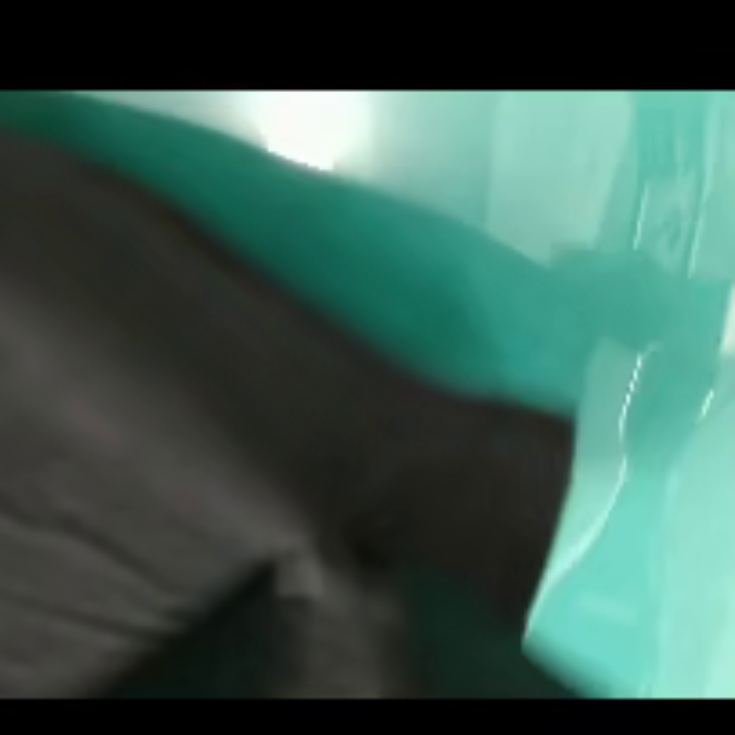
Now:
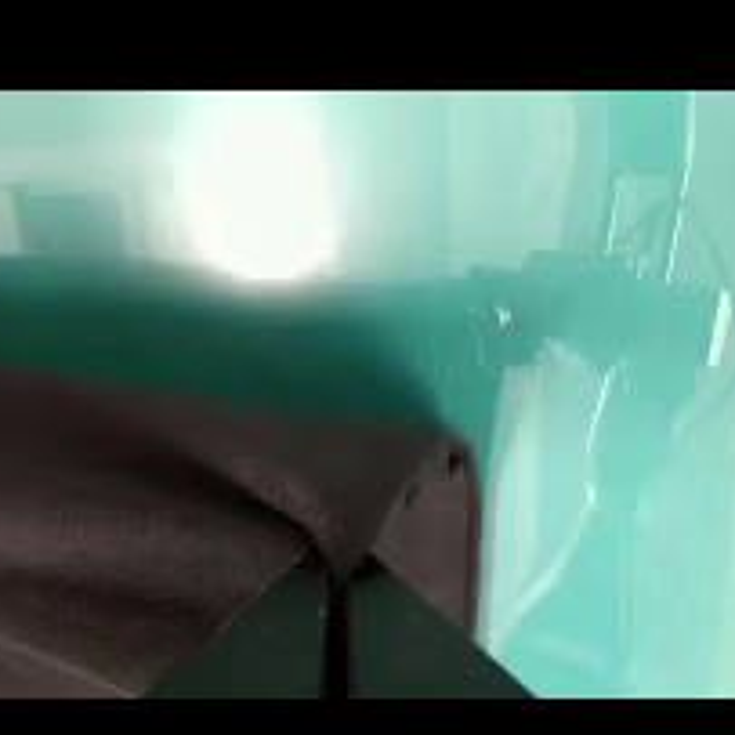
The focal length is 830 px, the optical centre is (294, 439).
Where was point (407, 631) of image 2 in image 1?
on the gripper
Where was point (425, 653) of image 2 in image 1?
on the gripper
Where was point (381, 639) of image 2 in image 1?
on the gripper
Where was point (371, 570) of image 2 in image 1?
on the gripper
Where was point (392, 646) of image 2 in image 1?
on the gripper
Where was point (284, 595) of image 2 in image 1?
on the gripper
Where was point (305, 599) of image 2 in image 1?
on the gripper
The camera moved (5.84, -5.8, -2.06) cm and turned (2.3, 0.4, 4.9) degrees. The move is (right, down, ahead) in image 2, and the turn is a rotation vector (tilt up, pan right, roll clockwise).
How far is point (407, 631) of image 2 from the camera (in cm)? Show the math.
Same point in image 1: it moves with the camera, so can't triangulate
Depth by eye ≈ 12.3 cm
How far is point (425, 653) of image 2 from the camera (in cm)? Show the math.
Same point in image 1: it moves with the camera, so can't triangulate
Depth by eye ≈ 11.6 cm
